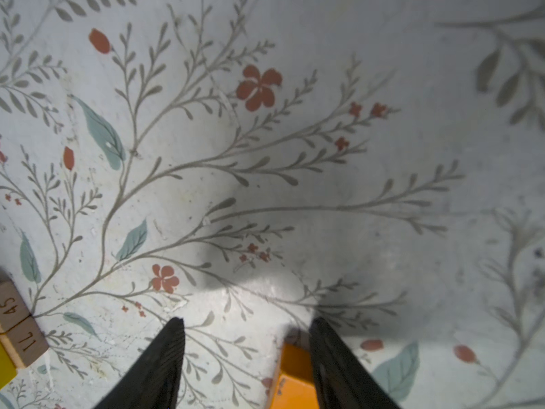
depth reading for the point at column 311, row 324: 10.0 cm
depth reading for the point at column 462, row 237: 8.2 cm
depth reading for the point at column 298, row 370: 9.2 cm
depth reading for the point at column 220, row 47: 7.5 cm
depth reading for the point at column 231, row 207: 9.1 cm
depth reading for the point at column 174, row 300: 11.0 cm
